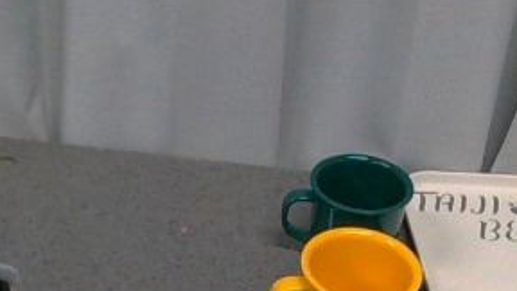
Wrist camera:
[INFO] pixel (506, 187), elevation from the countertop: 0.016m.
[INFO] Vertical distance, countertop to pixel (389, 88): 0.094m.
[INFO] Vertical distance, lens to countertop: 0.348m.
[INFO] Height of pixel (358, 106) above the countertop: 0.073m.
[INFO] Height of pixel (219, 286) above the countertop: 0.000m.
